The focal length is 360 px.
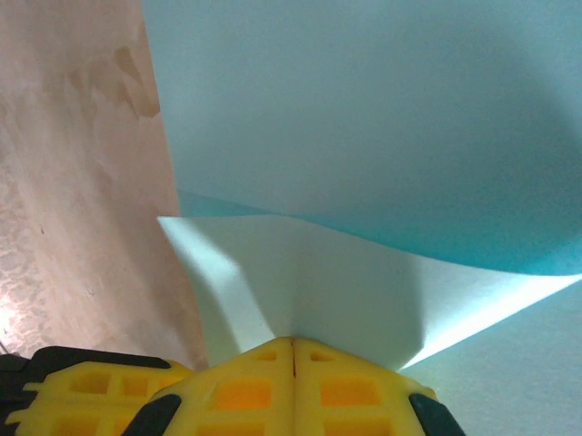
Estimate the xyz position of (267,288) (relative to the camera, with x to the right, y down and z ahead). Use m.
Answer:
(-0.006, 0.017, 0.092)

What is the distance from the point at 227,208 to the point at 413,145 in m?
0.05

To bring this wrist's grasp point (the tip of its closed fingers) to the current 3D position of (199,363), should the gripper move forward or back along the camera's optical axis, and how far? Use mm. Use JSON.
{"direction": "forward", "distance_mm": 35}

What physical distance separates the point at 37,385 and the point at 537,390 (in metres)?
0.12

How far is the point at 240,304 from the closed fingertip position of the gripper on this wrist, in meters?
0.02

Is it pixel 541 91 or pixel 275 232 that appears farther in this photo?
pixel 275 232

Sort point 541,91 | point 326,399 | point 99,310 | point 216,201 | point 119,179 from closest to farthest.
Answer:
point 541,91, point 326,399, point 216,201, point 119,179, point 99,310

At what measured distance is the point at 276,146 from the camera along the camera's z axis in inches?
3.11

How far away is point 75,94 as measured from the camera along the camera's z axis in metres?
0.13

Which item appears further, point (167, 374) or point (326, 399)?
point (167, 374)

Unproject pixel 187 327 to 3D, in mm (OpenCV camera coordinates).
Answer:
(-37, 38, 127)

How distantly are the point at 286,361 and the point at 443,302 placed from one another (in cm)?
3.4

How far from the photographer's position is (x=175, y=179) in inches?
4.21

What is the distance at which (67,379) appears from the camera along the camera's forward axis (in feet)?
0.33

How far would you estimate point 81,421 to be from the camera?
0.288 ft

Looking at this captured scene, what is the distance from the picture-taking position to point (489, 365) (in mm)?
63

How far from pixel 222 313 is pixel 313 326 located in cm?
3.4

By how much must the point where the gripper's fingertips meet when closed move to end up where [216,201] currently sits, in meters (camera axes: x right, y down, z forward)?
(-0.021, -0.041, 0.004)

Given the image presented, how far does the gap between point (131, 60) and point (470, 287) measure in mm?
107

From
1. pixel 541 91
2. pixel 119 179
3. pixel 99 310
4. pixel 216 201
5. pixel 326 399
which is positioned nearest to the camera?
pixel 541 91

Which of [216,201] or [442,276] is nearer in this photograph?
[442,276]

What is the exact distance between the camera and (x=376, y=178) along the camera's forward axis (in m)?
0.07

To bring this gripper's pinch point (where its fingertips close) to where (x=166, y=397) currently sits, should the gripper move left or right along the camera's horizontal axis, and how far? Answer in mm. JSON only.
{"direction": "left", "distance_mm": 23}

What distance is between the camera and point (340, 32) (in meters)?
0.06

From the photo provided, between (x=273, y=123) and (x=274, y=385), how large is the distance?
0.05 m

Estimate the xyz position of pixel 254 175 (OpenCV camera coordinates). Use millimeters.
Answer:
(-9, -11, 86)

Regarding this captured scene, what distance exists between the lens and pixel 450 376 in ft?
0.22
